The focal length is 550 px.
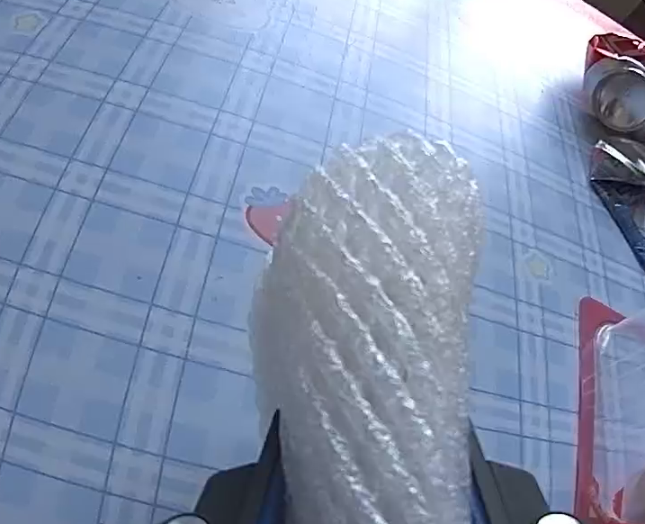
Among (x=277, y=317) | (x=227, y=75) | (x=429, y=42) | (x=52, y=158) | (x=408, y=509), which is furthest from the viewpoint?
(x=429, y=42)

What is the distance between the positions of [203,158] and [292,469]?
167 millimetres

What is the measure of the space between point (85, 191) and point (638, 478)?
0.264m

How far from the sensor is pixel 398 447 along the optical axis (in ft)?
0.264

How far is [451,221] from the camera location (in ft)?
0.377

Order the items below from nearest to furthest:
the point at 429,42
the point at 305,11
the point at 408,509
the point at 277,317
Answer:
the point at 408,509
the point at 277,317
the point at 305,11
the point at 429,42

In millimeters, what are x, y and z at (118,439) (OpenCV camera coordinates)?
(-66, 55, 161)

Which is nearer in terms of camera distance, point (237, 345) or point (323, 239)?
point (323, 239)

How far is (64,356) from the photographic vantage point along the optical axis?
0.168 metres

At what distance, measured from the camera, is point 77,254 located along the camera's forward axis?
0.187 meters

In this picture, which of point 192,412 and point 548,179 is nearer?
point 192,412

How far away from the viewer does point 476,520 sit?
3.00 inches

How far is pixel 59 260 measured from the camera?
184 millimetres

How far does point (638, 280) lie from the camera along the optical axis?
0.294 metres

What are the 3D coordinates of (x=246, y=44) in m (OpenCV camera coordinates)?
(-0.041, -0.113, 0.273)

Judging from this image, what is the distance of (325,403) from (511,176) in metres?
0.242

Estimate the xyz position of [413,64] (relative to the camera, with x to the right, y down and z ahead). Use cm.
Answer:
(5.3, -11.9, 31.5)

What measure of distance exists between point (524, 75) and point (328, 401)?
0.344m

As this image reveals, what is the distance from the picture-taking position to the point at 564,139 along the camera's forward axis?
0.339 m

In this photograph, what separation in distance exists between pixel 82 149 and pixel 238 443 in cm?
13.1

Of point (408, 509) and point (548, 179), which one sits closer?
point (408, 509)

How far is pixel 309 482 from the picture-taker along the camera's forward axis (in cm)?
8.3

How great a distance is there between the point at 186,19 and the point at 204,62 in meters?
0.036
